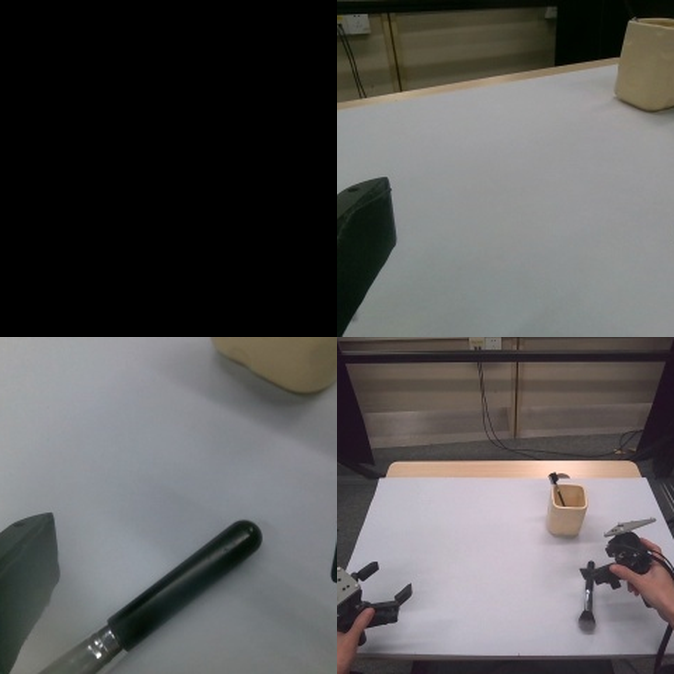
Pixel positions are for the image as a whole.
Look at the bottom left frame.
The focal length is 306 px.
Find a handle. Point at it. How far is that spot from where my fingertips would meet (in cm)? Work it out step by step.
Where the fingertips would meet: pixel (190, 522), depth ≈ 11.2 cm
Handle: pixel (185, 583), depth ≈ 13.4 cm
Forward = object depth - fingertip depth = 13.4 - 11.2 = 2.2 cm
Right of the fingertips ≈ 0.0 cm
Down from the fingertips ≈ 2.8 cm
Straight-line distance = √(forward² + right² + down²) = √(2.2² + 0.0² + 2.8²) = 3.6 cm
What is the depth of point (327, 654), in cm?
12.9
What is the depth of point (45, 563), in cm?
8.4
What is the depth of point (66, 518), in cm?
16.6
